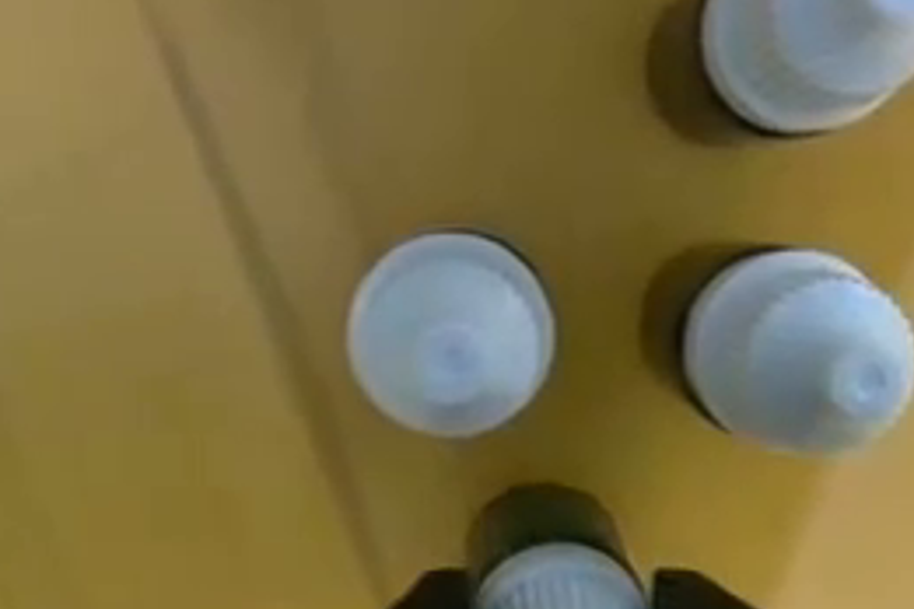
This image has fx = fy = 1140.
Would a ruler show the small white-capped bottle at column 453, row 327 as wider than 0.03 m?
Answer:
Nope
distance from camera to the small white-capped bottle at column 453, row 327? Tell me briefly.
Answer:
0.092 m, roughly.
